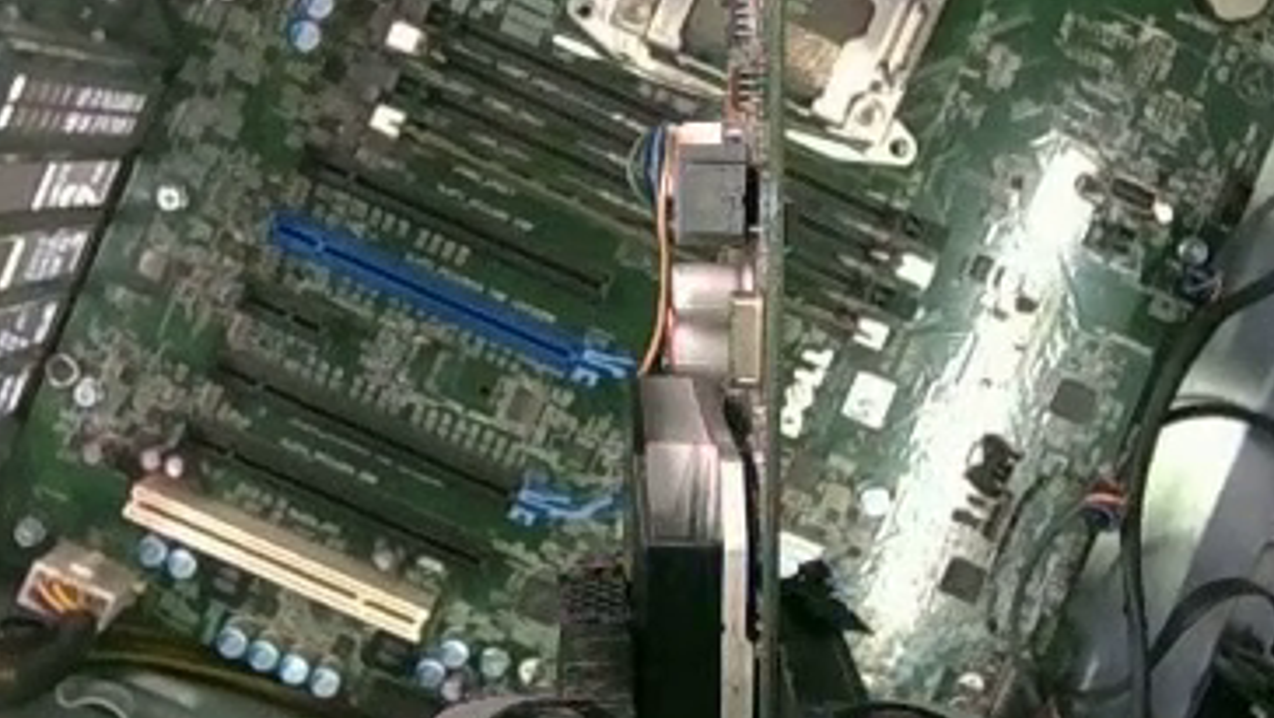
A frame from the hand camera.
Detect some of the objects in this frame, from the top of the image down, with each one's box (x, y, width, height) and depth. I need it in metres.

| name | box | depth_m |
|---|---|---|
| black RAM slot | [301, 151, 305, 150] | 0.372 |
| blue PCIe slot | [266, 210, 368, 175] | 0.370 |
| black RAM slot | [217, 350, 297, 154] | 0.378 |
| black RAM slot | [186, 417, 304, 150] | 0.375 |
| white PCI slot | [122, 480, 312, 164] | 0.368 |

